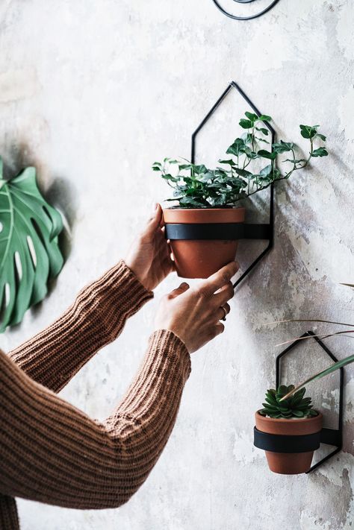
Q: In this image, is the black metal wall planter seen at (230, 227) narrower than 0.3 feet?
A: No
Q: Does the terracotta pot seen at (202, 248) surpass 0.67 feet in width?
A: No
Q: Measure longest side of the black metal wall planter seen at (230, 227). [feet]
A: 1.0 feet
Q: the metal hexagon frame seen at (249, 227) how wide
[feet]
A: 0.4 feet
